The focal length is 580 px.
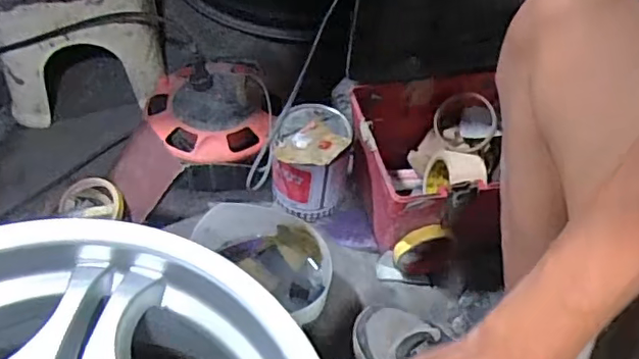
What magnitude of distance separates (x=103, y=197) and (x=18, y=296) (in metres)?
0.276

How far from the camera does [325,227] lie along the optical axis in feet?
2.642

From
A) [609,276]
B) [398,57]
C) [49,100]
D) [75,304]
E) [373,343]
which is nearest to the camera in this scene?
[609,276]

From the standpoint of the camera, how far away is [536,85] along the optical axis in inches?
18.32

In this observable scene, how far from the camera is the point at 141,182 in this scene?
758 millimetres

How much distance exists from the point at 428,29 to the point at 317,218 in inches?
11.45

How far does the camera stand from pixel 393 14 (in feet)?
2.294

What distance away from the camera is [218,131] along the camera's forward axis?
2.595ft

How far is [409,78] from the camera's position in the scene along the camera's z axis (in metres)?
0.812

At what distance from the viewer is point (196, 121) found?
0.793 m

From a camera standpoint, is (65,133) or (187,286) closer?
(187,286)

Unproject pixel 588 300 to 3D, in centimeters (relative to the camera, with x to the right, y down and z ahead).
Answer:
(15.7, 7.1, 34.1)

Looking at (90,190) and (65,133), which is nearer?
(90,190)

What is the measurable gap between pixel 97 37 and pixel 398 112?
0.426 metres

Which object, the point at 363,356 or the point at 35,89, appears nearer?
the point at 363,356

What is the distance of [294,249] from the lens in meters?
0.746

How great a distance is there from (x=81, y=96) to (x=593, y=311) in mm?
777

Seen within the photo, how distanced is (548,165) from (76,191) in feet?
1.946

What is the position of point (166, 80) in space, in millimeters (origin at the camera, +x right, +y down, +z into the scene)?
(-220, -143, 841)

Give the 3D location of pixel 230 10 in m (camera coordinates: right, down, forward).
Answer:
(-0.161, -0.304, 1.051)

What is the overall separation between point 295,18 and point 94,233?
623 mm

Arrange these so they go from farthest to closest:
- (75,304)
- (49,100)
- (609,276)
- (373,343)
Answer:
(49,100), (373,343), (75,304), (609,276)

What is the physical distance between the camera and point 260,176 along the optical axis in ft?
2.570
